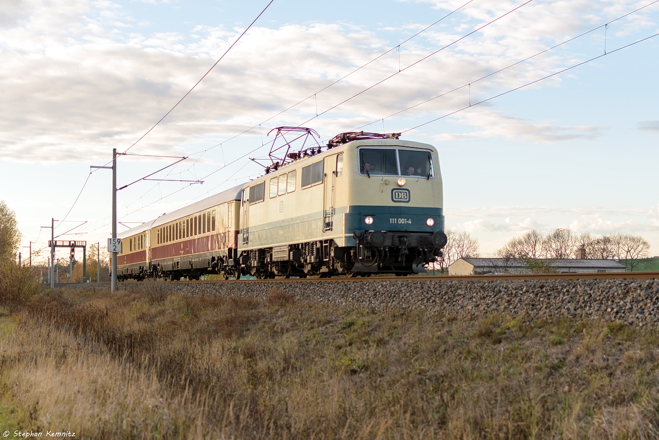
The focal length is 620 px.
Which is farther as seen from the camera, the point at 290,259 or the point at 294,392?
the point at 290,259

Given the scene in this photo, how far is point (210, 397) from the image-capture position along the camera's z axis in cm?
836

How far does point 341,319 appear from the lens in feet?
39.5

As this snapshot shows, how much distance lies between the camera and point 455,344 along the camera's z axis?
8914mm

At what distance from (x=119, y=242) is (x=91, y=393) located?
67.7 feet

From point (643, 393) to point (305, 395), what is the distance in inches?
154

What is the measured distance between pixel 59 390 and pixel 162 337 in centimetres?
599

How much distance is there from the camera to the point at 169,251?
34.8 m

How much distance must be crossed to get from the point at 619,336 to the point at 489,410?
2191mm

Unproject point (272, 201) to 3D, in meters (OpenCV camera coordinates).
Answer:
(-1.87, -0.60, 20.17)

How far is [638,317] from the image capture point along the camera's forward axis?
26.1ft

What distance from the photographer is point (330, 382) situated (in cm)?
831

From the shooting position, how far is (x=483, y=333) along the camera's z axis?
892 cm

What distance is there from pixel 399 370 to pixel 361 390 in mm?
708

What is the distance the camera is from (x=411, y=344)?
9.41 metres

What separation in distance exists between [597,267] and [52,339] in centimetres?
7645

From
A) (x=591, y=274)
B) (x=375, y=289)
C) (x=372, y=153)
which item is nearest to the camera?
(x=591, y=274)

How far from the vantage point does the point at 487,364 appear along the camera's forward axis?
314 inches

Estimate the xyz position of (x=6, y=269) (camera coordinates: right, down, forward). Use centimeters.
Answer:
(-1428, 217, 2733)

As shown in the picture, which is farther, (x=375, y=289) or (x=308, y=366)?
(x=375, y=289)

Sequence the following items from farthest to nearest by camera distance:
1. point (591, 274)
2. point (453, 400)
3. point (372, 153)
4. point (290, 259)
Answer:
point (290, 259) > point (372, 153) > point (591, 274) > point (453, 400)

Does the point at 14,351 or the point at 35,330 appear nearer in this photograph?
the point at 14,351

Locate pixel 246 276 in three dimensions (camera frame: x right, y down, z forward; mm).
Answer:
(-6967, 4792, 52125)
